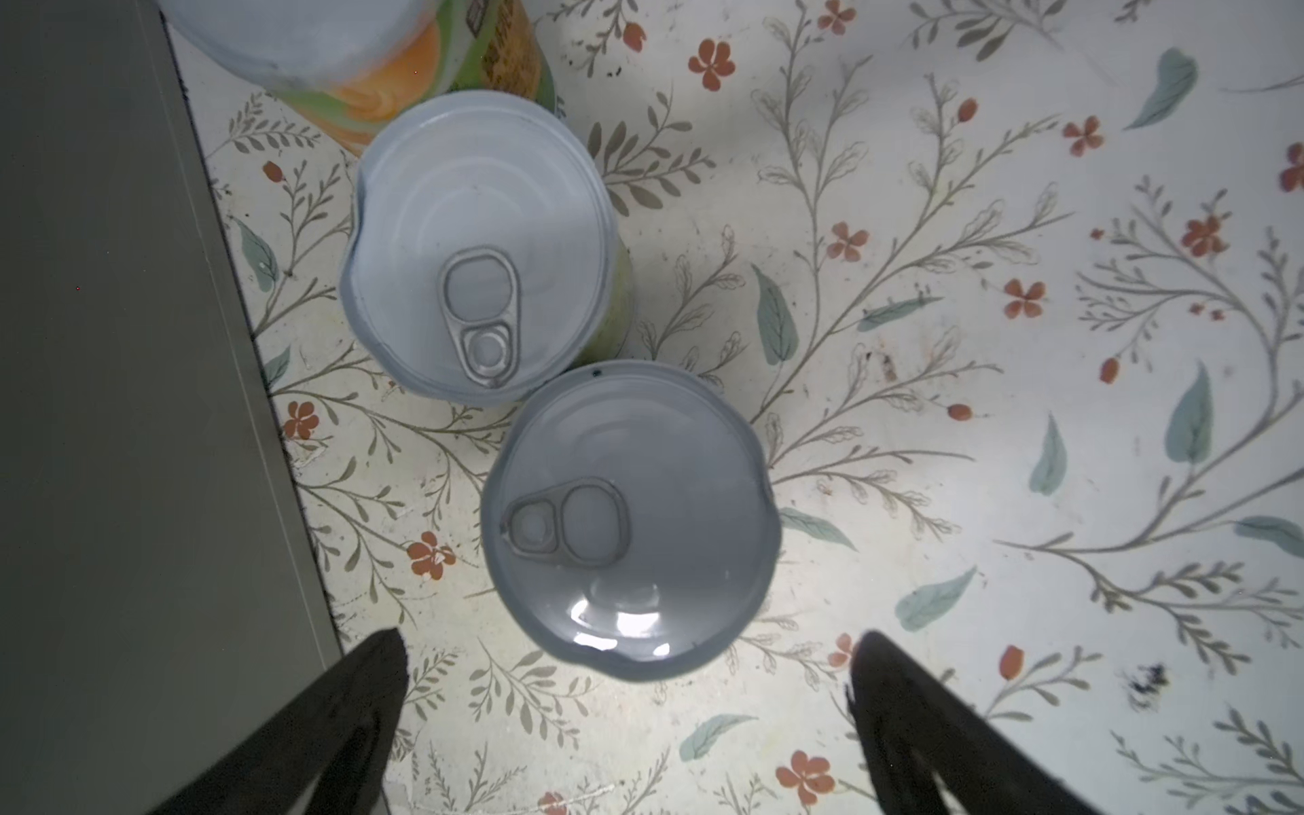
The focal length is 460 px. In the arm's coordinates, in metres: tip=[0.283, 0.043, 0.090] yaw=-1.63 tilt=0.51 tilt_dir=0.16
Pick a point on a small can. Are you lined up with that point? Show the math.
Small can: pixel (486, 286)
Going straight down, the gripper lands at: (633, 613)
Gap right in the picture ≈ -0.039 m
Gap up in the picture ≈ 0.078 m
Picture right, in the arm's axes = (cos(yaw), sin(yaw)) = (cos(-1.63), sin(-1.63)) = (-0.059, -0.998)
Picture up, in the arm's axes = (-sin(yaw), cos(yaw)) = (0.998, -0.059)
Move = gap right * picture right + gap up * picture up = -0.039 * (-0.059, -0.998) + 0.078 * (0.998, -0.059) = (0.080, 0.034) m
Goal = tip + move = (0.283, 0.043) + (0.080, 0.034) = (0.363, 0.077) m
Length of the move = sqrt(0.080^2 + 0.034^2) = 0.087 m
Lined up (within 0.02 m)? 0.087 >= 0.02, so no
